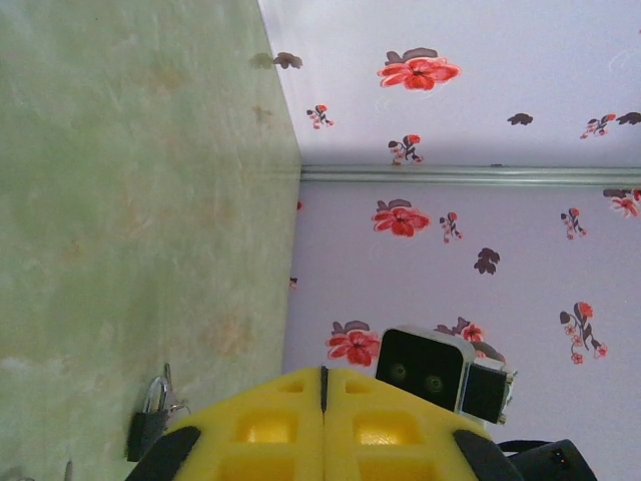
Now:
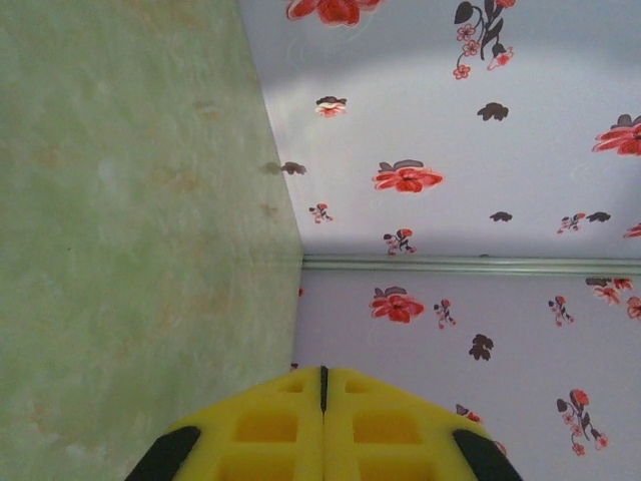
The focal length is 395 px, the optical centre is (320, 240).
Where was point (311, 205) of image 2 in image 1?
[309, 107]
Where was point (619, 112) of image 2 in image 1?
out of view
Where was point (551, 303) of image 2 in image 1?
[564, 215]
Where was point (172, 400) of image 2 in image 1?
[149, 309]
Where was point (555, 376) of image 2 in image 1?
[561, 289]
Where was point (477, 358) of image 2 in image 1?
[482, 272]
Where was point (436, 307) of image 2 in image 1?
[441, 220]
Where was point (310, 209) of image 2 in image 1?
[308, 112]
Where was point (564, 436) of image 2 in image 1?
[564, 346]
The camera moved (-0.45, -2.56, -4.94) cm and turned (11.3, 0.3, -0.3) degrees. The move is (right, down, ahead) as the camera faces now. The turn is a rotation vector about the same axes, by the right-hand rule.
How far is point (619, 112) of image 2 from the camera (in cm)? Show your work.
Same point in image 1: out of view, so can't triangulate
Estimated depth: about 53.6 cm
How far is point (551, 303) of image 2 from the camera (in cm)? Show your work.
Same point in image 1: (564, 215)
Lens distortion: small
Without the rotation = (564, 215) rotated by (-11.3, -0.3, 0.3) degrees = (563, 294)
Parallax in x = 563 - 551 = 12 px
Pixels from centre = 563 - 320 = 243 px
Depth = (focal length * move right - pixels from centre * move ahead) / parallax = (395 * (-0.45) - 243 * (-4.94)) / 12 = (-177.75 - (-1200.42)) / 12 = 1022.67 / 12 = 85.2 cm
